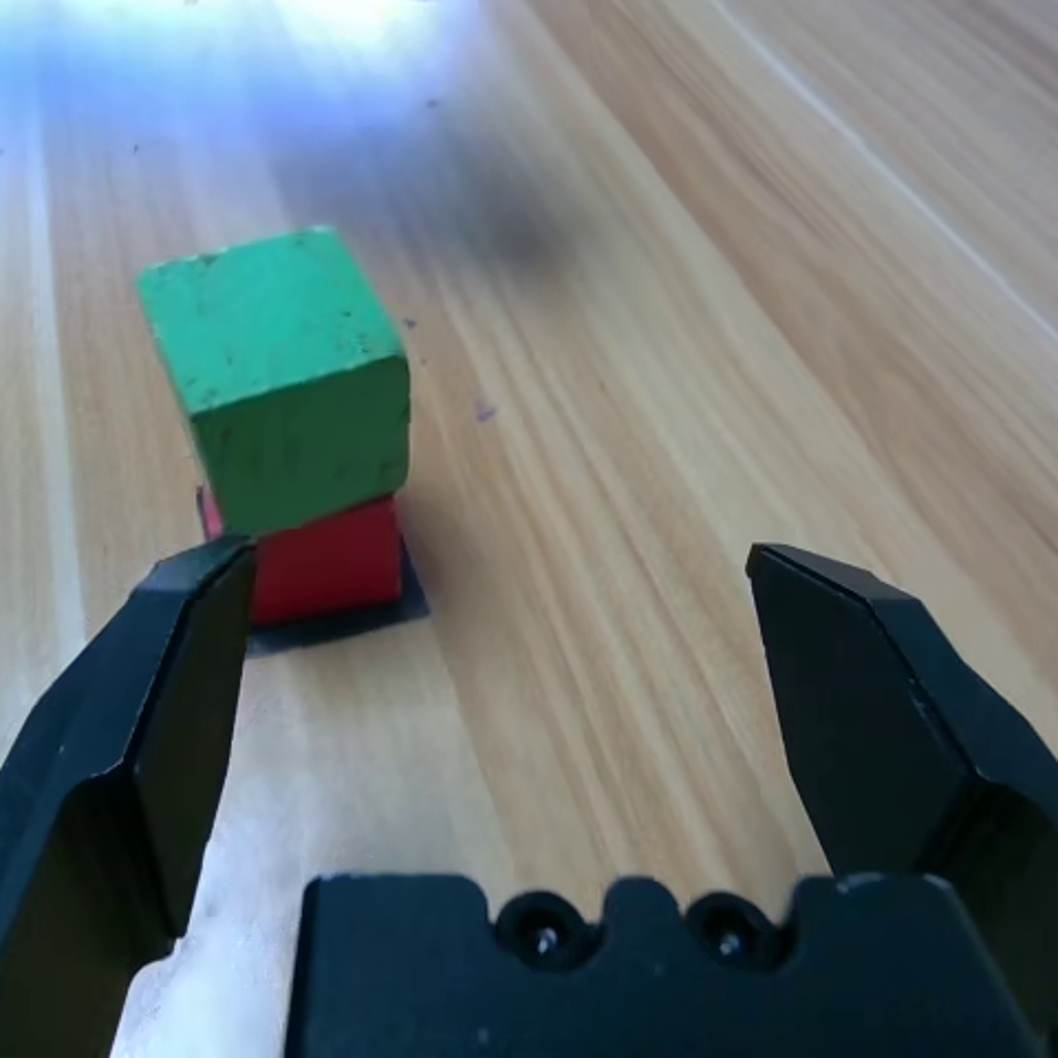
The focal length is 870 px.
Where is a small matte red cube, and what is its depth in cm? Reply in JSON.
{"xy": [322, 567], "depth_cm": 19.5}
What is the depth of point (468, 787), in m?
0.188
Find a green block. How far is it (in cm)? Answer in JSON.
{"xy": [274, 331], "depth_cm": 15.5}
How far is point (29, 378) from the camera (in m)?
0.254
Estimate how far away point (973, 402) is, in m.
0.258
